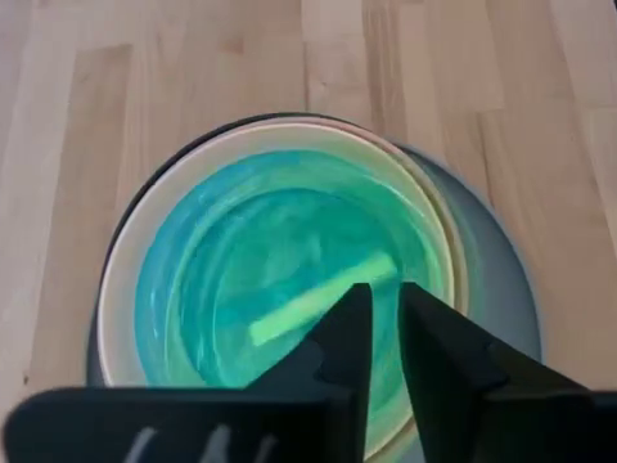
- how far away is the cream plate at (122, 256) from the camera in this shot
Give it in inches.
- ~9.4 inches.
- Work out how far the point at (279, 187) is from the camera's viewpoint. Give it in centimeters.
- ~24.0 centimeters.
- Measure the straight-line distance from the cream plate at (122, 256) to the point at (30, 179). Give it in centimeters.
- ~14.6 centimeters.
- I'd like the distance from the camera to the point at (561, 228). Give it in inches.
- ~9.7 inches.
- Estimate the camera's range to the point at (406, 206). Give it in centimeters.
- ~20.5 centimeters.
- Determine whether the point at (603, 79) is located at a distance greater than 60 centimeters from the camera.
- No.
